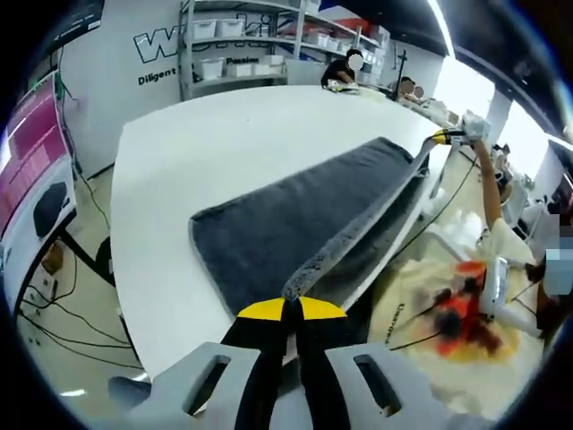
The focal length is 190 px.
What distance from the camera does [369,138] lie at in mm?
601

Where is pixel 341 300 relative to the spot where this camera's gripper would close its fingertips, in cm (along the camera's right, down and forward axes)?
(6.9, 5.9, 9.4)

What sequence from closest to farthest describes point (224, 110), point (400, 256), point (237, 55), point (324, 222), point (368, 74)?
point (324, 222), point (400, 256), point (224, 110), point (237, 55), point (368, 74)

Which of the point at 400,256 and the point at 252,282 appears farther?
the point at 400,256

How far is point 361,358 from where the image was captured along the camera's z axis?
6.1cm

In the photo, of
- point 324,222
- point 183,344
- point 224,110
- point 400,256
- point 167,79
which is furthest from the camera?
point 167,79

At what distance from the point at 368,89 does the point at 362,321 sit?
1.670 m

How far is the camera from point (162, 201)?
304 millimetres

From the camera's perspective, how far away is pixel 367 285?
239mm

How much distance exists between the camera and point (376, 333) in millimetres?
343

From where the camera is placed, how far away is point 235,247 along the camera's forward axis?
25.1 cm

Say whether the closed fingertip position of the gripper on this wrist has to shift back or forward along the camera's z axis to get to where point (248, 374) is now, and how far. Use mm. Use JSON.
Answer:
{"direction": "back", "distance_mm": 72}

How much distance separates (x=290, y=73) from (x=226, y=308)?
1.932 meters

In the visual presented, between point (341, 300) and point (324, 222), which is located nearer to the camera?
point (341, 300)

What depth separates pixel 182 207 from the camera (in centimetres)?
29.9

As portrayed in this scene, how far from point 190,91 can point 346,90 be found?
5.282 ft

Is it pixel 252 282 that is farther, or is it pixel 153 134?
pixel 153 134

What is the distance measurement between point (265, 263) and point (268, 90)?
45.71 inches

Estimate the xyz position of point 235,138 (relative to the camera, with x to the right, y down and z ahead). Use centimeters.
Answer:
(-15.3, -21.2, 48.8)

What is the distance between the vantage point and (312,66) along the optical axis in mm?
1562

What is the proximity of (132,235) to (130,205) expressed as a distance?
87mm

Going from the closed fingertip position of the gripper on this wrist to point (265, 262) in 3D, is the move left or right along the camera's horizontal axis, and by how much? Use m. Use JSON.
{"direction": "left", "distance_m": 0.029}

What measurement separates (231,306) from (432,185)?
1.957ft

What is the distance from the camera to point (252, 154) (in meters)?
0.432

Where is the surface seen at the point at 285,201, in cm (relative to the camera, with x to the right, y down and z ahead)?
(-0.8, -2.2, 32.0)

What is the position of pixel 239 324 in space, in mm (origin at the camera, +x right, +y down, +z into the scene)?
(-25, 55, 81)

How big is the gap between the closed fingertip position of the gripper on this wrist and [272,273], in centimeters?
11.2
